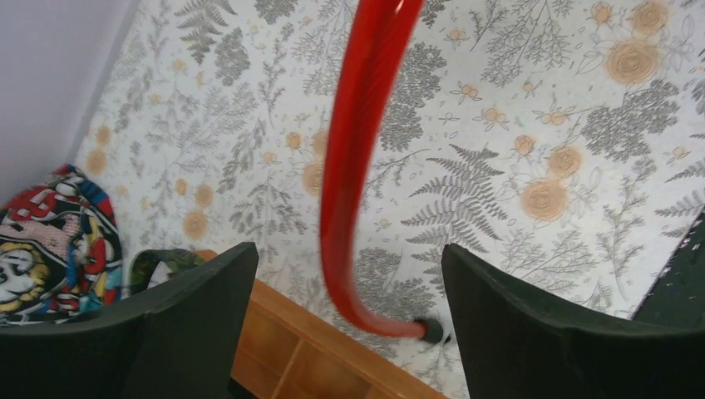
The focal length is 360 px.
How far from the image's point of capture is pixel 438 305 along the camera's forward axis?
0.37 metres

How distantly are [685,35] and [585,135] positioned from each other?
0.12m

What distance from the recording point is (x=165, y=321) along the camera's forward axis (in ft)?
0.26

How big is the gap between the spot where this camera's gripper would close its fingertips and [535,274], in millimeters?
268

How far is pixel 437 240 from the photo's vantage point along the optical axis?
37.2 cm

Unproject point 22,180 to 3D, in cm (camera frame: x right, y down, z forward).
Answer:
(-48.1, -3.3, 51.3)

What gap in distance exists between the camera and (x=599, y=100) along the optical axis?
332mm

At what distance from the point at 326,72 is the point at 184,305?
37.3 cm

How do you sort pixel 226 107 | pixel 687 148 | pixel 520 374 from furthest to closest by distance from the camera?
pixel 226 107, pixel 687 148, pixel 520 374

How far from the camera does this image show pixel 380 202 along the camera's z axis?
0.39m

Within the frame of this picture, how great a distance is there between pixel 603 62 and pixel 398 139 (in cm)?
20.5

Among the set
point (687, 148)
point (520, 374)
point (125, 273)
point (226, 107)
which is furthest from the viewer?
point (125, 273)

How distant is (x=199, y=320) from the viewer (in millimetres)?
96

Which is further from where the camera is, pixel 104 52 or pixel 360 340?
pixel 104 52

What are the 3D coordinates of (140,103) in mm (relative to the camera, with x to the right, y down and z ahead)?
(-300, -141, 498)

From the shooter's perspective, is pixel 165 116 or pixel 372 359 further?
pixel 165 116

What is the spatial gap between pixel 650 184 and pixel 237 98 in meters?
0.45

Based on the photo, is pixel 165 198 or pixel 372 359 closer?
pixel 372 359

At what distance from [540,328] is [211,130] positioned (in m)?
0.46

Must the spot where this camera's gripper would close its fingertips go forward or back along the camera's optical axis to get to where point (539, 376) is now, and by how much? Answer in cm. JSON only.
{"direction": "back", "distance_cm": 7.7}

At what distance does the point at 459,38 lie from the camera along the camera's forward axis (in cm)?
37.2

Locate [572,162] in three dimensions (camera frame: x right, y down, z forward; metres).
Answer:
(0.208, -0.039, 0.337)

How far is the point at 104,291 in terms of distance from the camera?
470mm

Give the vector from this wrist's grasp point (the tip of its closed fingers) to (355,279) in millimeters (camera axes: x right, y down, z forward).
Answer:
(3, 66, 247)

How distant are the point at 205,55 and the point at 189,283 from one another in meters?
0.46

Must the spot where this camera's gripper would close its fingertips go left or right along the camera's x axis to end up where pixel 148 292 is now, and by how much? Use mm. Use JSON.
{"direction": "left", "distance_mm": 51}

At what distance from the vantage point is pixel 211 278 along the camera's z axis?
10.3cm
